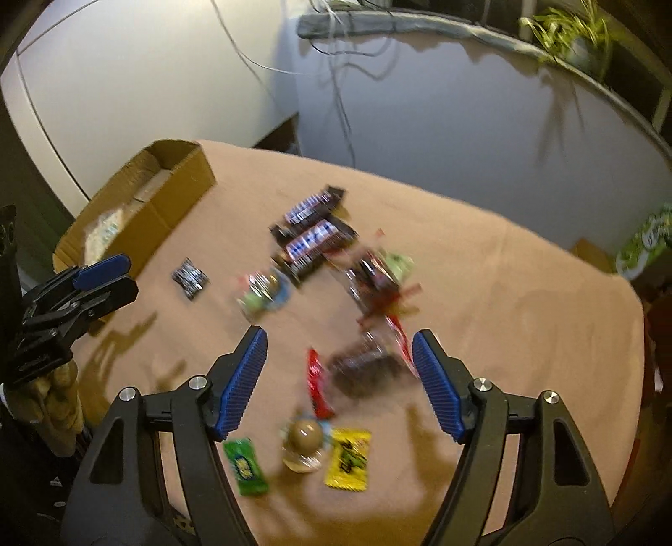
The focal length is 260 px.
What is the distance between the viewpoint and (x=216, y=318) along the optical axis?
0.212 metres

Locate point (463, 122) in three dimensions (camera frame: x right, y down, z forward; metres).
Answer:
(0.304, -0.344, 0.506)

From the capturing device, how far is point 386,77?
50.9 cm

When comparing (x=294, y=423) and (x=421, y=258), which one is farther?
(x=421, y=258)

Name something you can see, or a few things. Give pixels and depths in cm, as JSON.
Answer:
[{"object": "tan tablecloth", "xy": [504, 294], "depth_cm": 20.2}, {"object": "brown ball", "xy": [303, 437], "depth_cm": 14.5}, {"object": "matt tan cloth", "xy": [482, 294], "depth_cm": 20.5}, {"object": "green candy", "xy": [246, 466], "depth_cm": 13.7}, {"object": "small black packet", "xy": [190, 278], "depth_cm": 23.1}, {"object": "yellow packet", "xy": [348, 458], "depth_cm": 13.8}]

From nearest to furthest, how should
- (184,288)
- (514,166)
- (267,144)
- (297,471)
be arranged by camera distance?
(297,471) → (184,288) → (514,166) → (267,144)

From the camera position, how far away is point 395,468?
13.7 centimetres

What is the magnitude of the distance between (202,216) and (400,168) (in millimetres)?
598

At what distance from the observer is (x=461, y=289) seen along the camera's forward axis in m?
0.211

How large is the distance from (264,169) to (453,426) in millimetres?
344

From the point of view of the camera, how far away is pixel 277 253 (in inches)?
8.78

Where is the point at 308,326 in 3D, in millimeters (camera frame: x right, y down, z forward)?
(-23, 50, 205)

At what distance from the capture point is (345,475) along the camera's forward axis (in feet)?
0.429

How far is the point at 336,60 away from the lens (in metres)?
0.519

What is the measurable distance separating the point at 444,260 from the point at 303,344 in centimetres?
14.7

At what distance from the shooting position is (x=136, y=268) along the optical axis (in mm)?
242

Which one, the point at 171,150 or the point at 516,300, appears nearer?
the point at 516,300

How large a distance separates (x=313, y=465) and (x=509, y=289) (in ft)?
0.731
